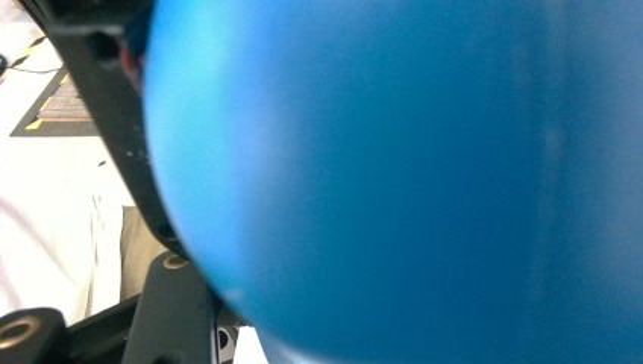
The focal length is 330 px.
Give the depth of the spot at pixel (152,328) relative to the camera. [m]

0.06 m.

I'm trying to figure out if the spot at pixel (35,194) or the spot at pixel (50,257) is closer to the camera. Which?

The spot at pixel (50,257).

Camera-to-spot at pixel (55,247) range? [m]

0.32 m.

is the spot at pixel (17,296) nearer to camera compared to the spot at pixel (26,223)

Yep.

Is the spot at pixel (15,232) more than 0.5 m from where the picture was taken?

Nope.

